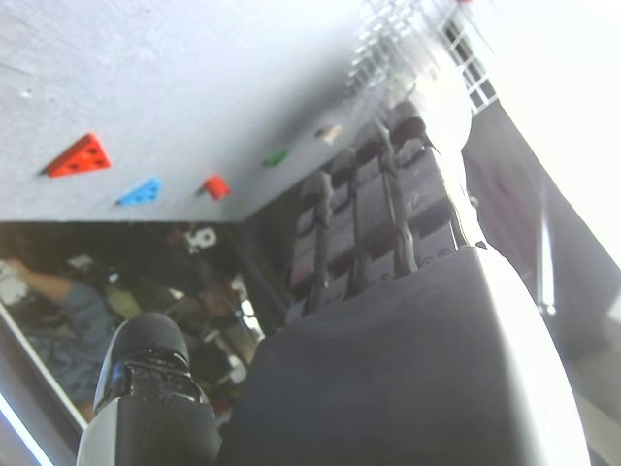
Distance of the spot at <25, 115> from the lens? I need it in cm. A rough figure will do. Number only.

21

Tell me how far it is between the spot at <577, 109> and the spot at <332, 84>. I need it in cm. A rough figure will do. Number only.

35

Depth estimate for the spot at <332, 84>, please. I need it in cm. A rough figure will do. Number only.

48

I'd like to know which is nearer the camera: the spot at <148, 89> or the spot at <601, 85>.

spot at <148, 89>

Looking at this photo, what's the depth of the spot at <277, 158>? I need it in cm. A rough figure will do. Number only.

64

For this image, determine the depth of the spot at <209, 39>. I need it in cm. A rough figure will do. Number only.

25

